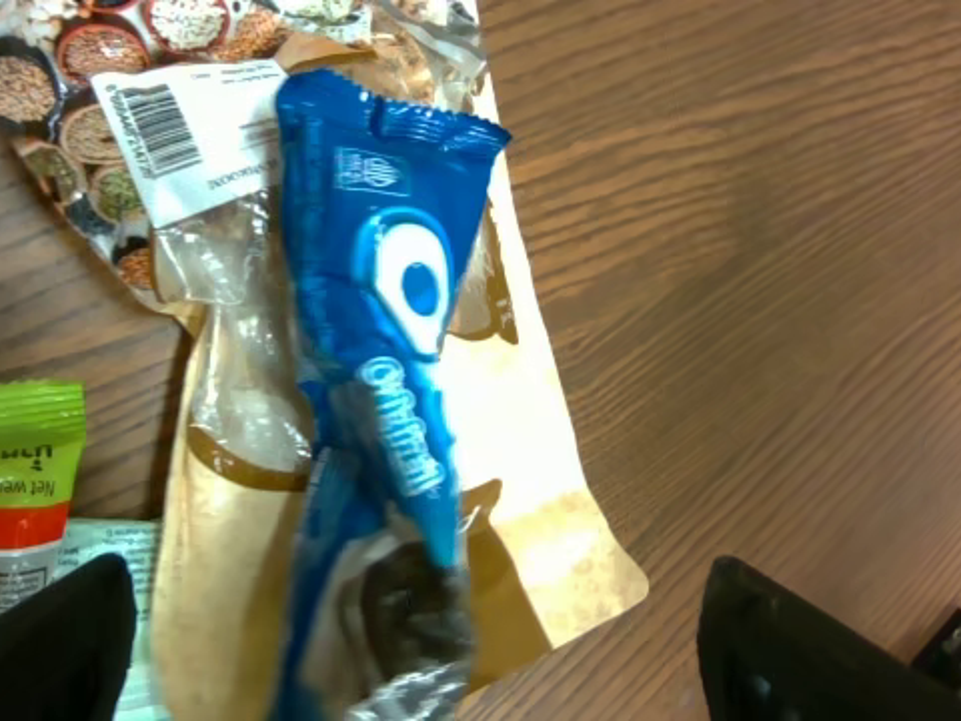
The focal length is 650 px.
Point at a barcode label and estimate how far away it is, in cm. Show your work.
Location: (151, 103)
Edges: (147, 89), (178, 169)
Apparent size = sqrt((178 - 147)^2 + (169 - 89)^2) = 86 px
True size: about 2.1 cm
Distance = focal length * true size / apparent size = 650 * 2.1 / 86 = 15.9 cm
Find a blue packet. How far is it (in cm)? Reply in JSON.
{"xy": [391, 159], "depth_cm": 15.2}
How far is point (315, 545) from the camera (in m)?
0.16
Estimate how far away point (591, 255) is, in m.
0.27
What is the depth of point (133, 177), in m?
0.16
